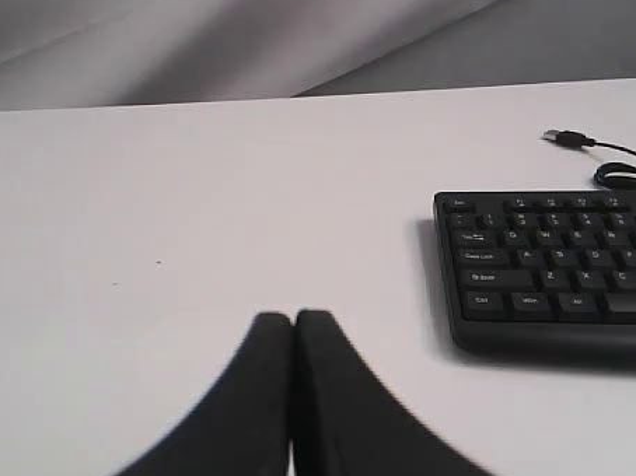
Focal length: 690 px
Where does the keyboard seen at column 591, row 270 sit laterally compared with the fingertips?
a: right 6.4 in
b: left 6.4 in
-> a: right 6.4 in
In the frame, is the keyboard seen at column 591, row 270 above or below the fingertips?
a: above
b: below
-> a: above
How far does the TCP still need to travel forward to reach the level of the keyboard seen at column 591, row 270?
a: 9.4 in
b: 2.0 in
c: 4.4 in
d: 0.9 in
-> a: 9.4 in
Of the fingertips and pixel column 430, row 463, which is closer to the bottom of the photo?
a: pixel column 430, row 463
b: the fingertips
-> a: pixel column 430, row 463
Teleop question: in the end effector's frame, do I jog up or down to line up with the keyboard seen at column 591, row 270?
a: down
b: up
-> a: down
